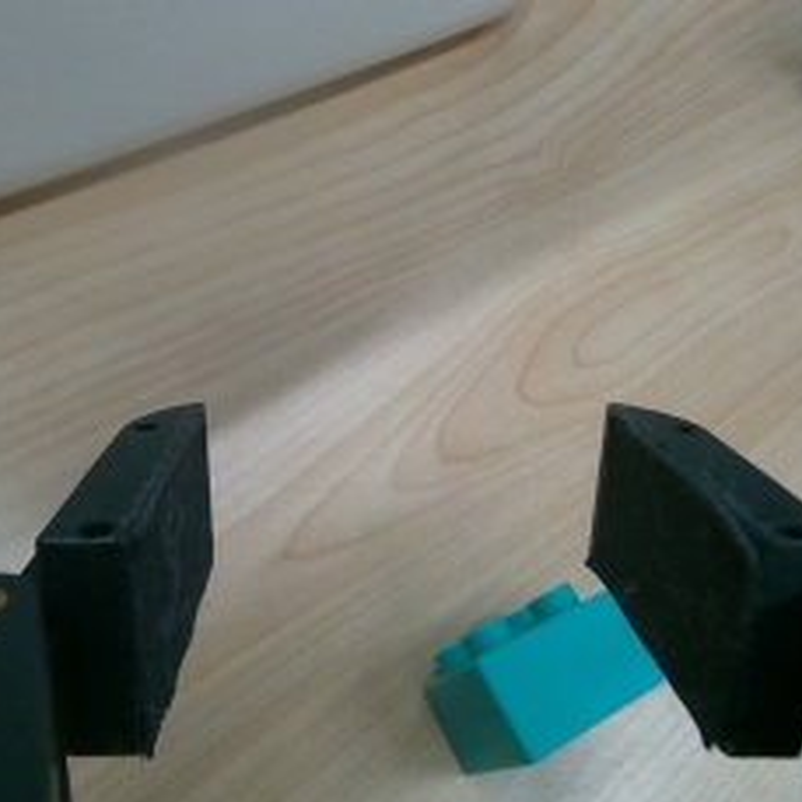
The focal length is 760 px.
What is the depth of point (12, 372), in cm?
17.1
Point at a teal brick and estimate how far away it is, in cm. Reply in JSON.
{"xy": [541, 674], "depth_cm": 13.3}
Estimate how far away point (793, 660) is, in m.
0.071
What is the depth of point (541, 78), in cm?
25.9
